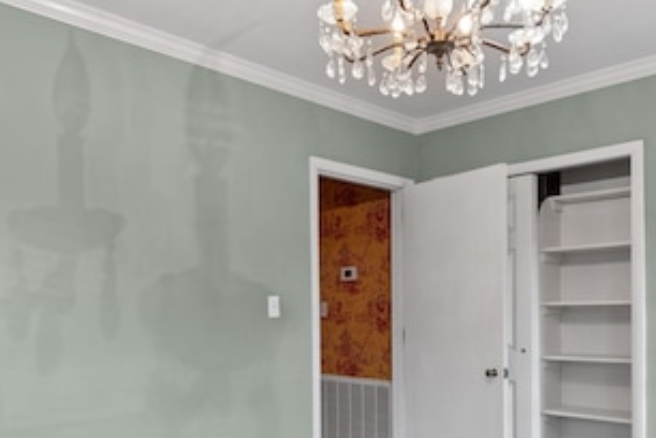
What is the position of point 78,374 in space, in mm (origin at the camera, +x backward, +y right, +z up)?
(-2687, -1085, -680)

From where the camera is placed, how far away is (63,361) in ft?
8.70

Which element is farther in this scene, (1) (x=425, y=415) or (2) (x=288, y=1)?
(1) (x=425, y=415)

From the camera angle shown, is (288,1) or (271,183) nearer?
(288,1)

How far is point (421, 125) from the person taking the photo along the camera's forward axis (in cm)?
456

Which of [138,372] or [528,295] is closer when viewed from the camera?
[138,372]

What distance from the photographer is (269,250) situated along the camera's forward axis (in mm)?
3503

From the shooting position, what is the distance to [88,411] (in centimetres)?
270

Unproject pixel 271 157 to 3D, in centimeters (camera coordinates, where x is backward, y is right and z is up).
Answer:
(-360, -32, 32)

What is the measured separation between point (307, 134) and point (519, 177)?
1.37m

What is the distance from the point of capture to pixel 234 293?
3311 mm

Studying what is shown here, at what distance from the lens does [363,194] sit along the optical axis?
502 cm

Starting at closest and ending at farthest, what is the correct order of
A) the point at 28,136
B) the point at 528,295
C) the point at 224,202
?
the point at 28,136, the point at 224,202, the point at 528,295

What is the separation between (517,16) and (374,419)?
9.77 feet

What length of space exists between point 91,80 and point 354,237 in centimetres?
253

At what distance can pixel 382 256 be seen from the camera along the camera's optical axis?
4.72 m

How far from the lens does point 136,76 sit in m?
3.09

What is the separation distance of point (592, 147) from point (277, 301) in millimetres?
2000

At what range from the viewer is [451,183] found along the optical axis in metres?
4.00

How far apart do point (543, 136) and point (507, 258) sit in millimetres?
767

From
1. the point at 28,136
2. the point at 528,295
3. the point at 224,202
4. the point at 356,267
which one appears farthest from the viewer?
the point at 356,267

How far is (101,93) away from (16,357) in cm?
122

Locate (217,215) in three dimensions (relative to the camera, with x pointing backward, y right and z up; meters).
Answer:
(-3.30, -0.57, 0.00)
